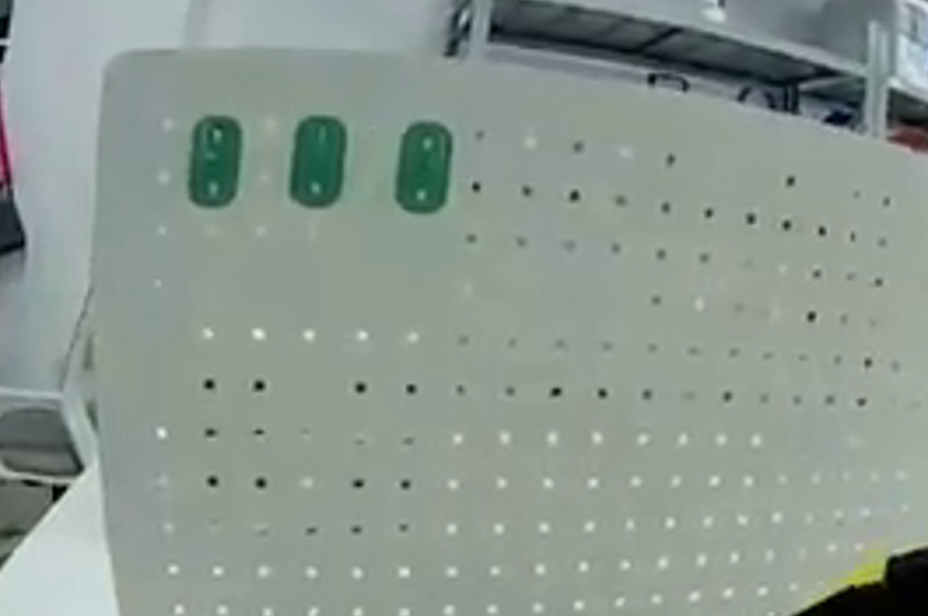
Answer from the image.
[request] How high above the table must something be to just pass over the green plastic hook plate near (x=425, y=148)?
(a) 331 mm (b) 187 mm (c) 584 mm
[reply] (a)
